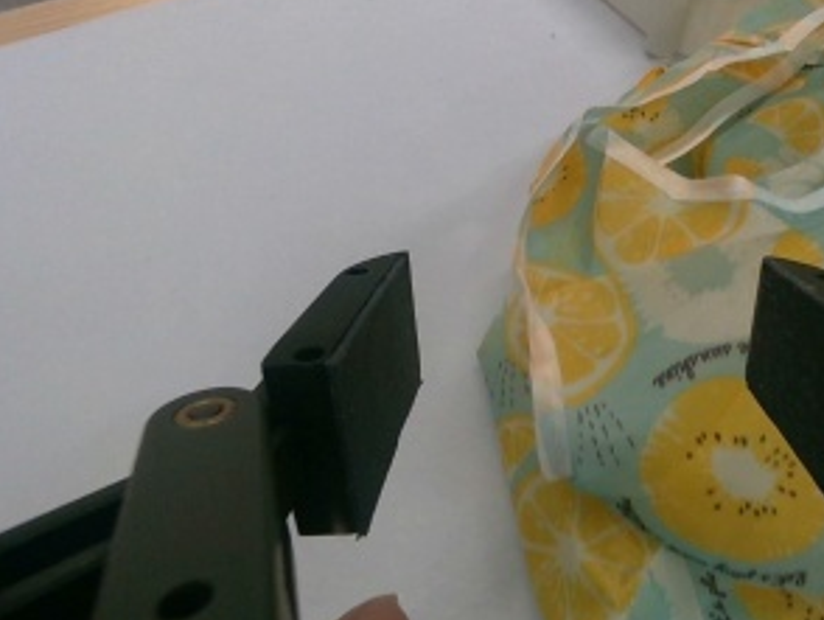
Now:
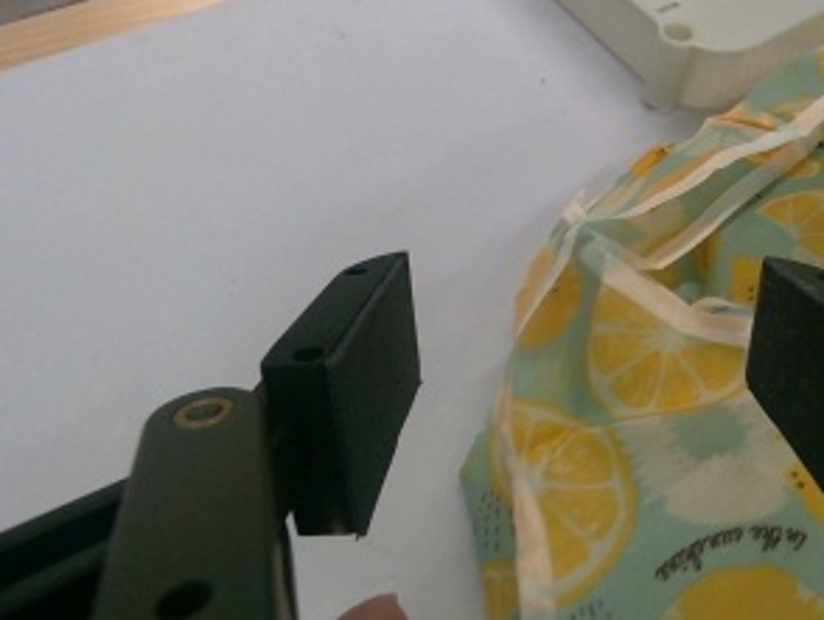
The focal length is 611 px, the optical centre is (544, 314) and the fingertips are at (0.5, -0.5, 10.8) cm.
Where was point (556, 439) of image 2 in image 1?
[566, 287]
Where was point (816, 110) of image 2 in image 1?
[800, 28]
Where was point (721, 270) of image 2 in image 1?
[715, 167]
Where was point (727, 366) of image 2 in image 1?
[717, 217]
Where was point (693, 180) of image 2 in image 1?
[688, 80]
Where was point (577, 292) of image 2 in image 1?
[583, 174]
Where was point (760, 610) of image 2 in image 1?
[747, 414]
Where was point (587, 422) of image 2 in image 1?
[593, 273]
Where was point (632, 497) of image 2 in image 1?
[632, 327]
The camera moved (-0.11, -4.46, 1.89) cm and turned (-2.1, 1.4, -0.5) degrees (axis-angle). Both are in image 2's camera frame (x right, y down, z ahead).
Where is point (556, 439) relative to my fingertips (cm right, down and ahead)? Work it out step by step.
Match in image 1: (566, 287)
Lens distortion: small
Corrected for the turn = (566, 287) rotated by (2.1, -1.4, 0.5) degrees = (551, 265)
Parallax in y = 265 - 439 = -174 px
Pixels from centre = 265 - 314 = -49 px
Depth = (focal length * move down - pixels from centre * move ahead) / parallax = (611 * (-4.46) - (-49) * 1.89) / (-174) = (-2725.06 - (-92.61)) / (-174) = -2632.45 / (-174) = 15.1 cm
Right of the camera = (x - centre x) * depth / focal length = (556 - 544) * 15.1 / 611 = 0.3 cm
Down from the camera = (y - centre y) * depth / focal length = (439 - 314) * 15.1 / 611 = 3.1 cm
From the fingertips = (right, down, depth) - fingertips = (0.3, 3.1, 15.1) - (0.5, -0.5, 10.8) = (-0.2, 3.6, 4.3) cm
Would closing now pinch that exact spot? no
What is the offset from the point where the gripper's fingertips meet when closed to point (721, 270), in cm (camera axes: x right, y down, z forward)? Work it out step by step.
Match in image 1: (715, 167)
Lens distortion: small
Corrected for the turn = (715, 167) rotated by (2.1, -1.4, 0.5) degrees = (702, 146)
Parallax in y = 146 - 270 = -124 px
Pixels from centre = 146 - 314 = -168 px
Depth = (focal length * move down - pixels from centre * move ahead) / parallax = (611 * (-4.46) - (-168) * 1.89) / (-124) = (-2725.06 - (-317.52)) / (-124) = -2407.54 / (-124) = 19.4 cm
Right of the camera = (x - centre x) * depth / focal length = (721 - 544) * 19.4 / 611 = 5.6 cm
Down from the camera = (y - centre y) * depth / focal length = (270 - 314) * 19.4 / 611 = -1.4 cm
From the fingertips = (right, down, depth) - fingertips = (5.6, -1.4, 19.4) - (0.5, -0.5, 10.8) = (5.1, -0.9, 8.6) cm
Would closing now pinch that exact spot? no
